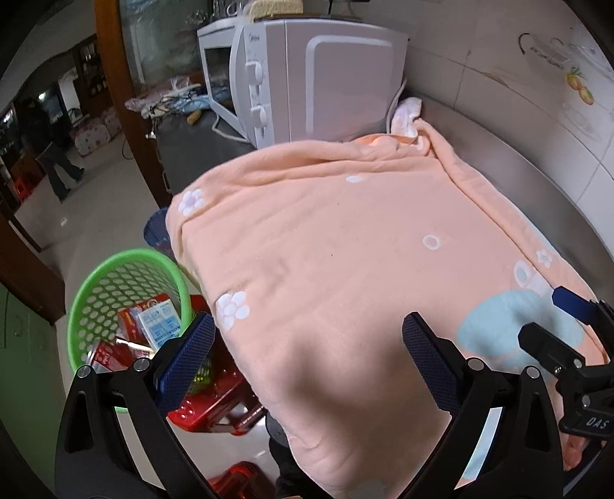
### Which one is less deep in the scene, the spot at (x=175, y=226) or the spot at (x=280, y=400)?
the spot at (x=280, y=400)

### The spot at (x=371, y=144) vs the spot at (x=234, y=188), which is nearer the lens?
Closer: the spot at (x=234, y=188)

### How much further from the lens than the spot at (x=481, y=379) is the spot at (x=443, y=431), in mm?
I'd say 101 millimetres.

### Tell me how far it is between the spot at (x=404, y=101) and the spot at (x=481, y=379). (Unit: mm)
They're about 530 millimetres apart.

